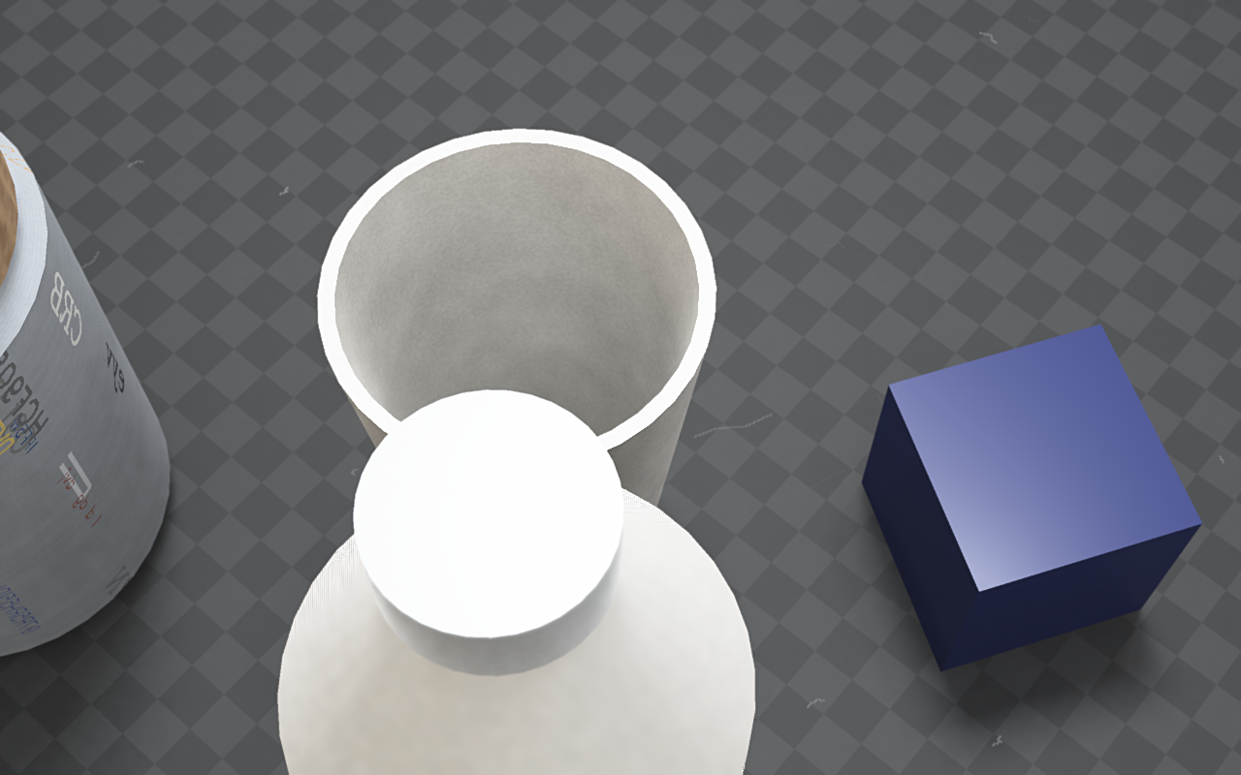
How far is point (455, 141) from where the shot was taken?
1.115ft

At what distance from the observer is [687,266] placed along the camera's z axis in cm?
33.3

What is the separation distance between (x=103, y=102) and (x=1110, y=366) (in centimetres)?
26.7

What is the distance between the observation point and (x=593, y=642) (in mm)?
215

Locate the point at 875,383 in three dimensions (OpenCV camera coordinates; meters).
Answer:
(0.062, -0.001, 0.431)

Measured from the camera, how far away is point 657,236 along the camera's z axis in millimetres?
342

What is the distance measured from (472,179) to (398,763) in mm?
151

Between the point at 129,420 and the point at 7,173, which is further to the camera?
the point at 129,420

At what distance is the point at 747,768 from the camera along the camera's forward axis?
386 mm

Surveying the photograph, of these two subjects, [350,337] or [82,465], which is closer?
[350,337]

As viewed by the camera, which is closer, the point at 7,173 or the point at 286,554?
the point at 7,173

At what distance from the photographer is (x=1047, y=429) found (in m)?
0.37

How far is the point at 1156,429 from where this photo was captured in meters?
0.42

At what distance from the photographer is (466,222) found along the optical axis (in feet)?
1.17

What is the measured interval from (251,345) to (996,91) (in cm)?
20.5

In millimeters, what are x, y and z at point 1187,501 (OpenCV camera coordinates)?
(115, 23, 363)
